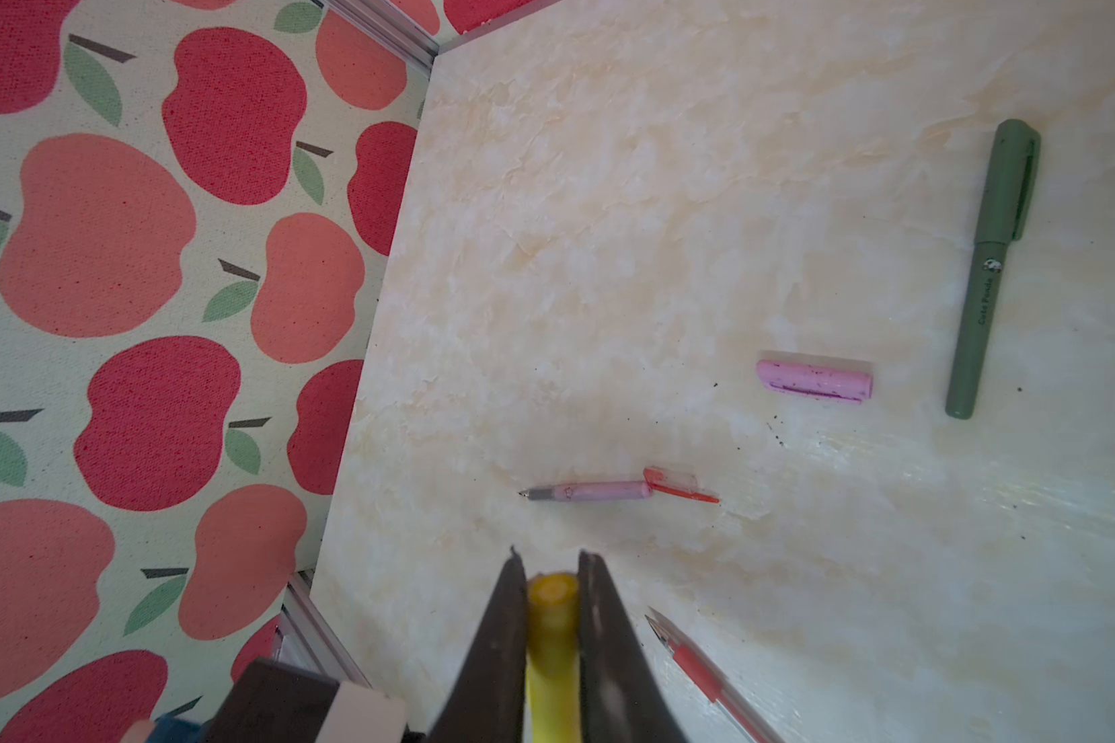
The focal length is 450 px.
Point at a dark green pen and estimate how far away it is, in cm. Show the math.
Location: (1013, 163)
Opposite edges: (962, 418), (1021, 121)
Apparent size = √((1021 − 962)² + (418 − 121)²) = 303 px
Actual size ≈ 13.8 cm
Distance from the camera = focal length × actual size / apparent size = 450 × 13.8 / 303 = 20.5 cm
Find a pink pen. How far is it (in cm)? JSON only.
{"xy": [592, 491], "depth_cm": 33.8}
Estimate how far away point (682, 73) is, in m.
0.361
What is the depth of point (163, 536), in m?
0.518
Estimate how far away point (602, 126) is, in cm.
40.7
